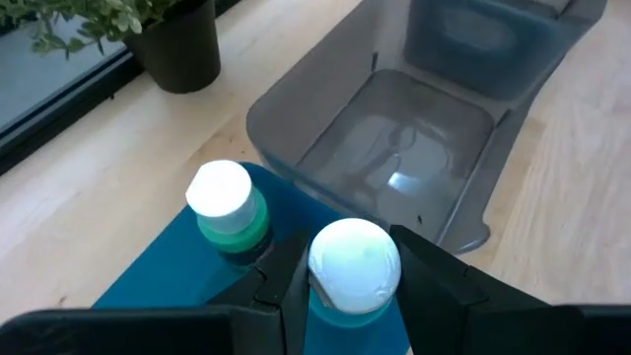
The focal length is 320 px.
By my estimate, the teal bottle located at <354, 265> is 89 millimetres from the camera.
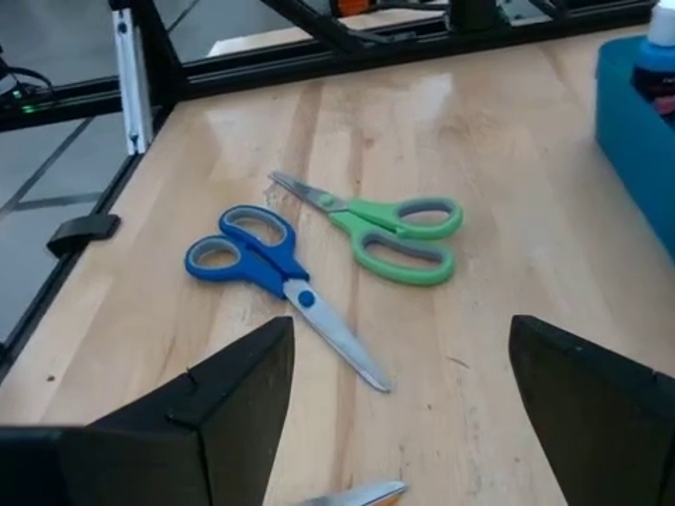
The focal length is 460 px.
By my estimate, the blue scissors located at <262, 267> are 312 millimetres from the camera.
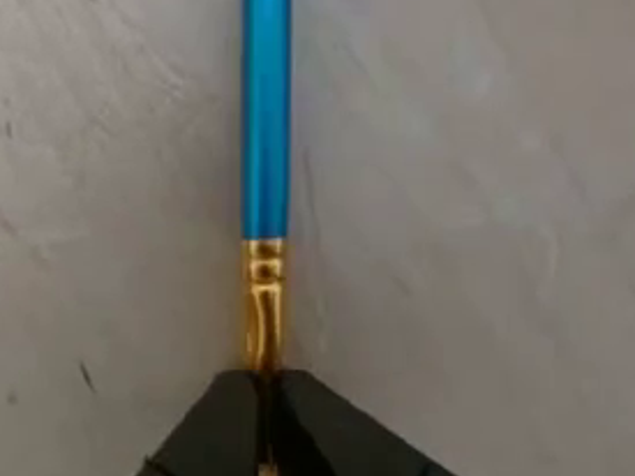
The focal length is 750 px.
By my estimate, the blue shaft located at <262, 61> is 80 millimetres from the camera.
